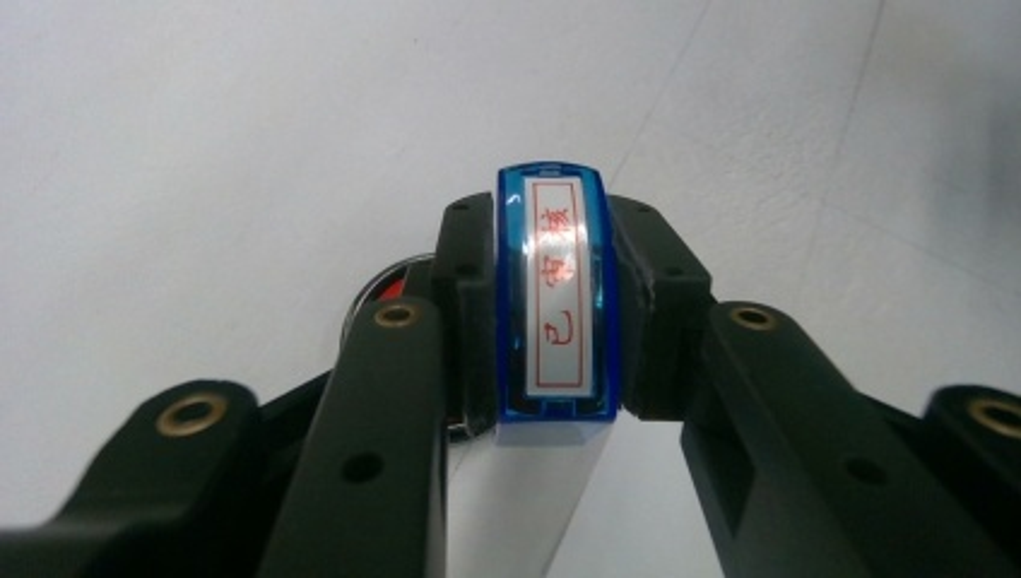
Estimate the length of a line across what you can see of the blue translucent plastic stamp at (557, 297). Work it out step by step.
Actual span ≈ 5.0 cm
Endpoints: (557, 164), (557, 417)
Span in the image = 417 - 164 = 253 px
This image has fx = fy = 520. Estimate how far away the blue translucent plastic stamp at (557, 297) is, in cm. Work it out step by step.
Depth = focal length * actual span / span in the image = 520 * 5.0 / 253 = 10.3 cm
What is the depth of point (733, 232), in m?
0.23
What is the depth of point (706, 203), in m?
0.23
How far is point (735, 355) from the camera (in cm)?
7.0
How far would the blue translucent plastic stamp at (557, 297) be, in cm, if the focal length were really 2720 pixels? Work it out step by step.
Depth = focal length * actual span / span in the image = 2720 * 5.0 / 253 = 53.8 cm
